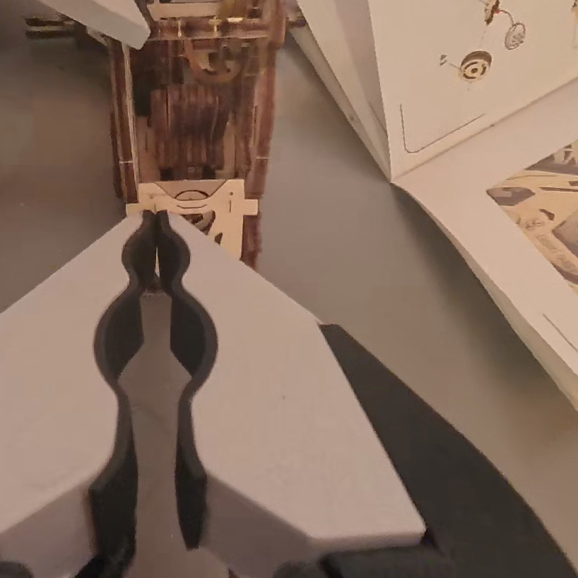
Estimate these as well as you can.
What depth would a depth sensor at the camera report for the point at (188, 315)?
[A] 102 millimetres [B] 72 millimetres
A
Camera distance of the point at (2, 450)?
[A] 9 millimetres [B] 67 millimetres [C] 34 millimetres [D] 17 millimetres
B
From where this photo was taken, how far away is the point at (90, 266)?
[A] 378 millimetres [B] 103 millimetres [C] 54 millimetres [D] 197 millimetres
B
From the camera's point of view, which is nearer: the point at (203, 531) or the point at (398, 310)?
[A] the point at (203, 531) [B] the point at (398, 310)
A
